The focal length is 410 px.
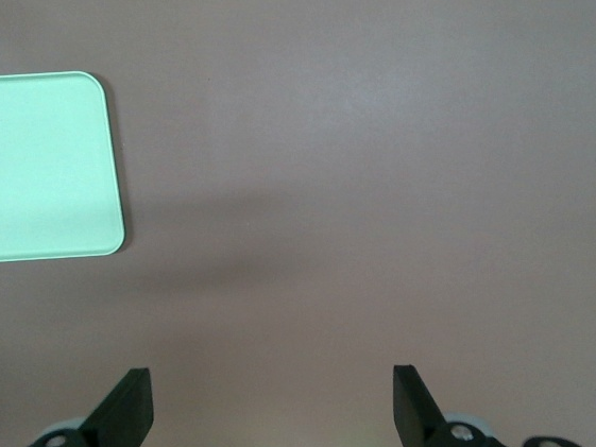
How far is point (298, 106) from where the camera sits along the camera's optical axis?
591mm

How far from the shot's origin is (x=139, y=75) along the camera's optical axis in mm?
579

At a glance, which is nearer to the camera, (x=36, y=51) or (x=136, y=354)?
(x=36, y=51)

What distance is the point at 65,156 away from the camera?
1.958ft

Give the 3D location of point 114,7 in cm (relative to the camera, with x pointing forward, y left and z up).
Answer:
(56.0, 25.3, 29.6)

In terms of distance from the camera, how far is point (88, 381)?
0.677 metres

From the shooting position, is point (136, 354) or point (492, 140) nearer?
point (492, 140)

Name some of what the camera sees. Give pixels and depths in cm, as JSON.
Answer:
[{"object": "green tray", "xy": [32, 168], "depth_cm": 60.0}]

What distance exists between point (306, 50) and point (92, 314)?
52.1 cm

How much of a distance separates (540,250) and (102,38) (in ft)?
2.364

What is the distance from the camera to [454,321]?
0.662m

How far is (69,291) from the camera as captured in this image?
0.644 meters

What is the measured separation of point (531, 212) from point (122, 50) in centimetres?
64.8

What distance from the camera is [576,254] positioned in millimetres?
640

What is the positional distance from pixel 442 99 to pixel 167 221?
17.50 inches

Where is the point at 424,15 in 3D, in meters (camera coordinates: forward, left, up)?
(0.567, -0.176, 0.290)

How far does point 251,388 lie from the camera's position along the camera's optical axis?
0.683m

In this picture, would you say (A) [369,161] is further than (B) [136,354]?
No
